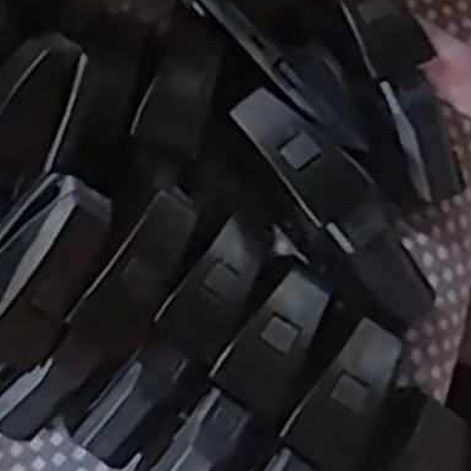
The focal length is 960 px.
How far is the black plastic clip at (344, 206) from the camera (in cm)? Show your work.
Endpoints: (263, 87), (414, 324)
Actual size ≈ 7.3 cm
Size in pixels = sqrt((414 - 263)^2 + (324 - 87)^2) = 281 px
Depth = focal length * actual size / size in pixels = 960 * 7.3 / 281 = 24.9 cm
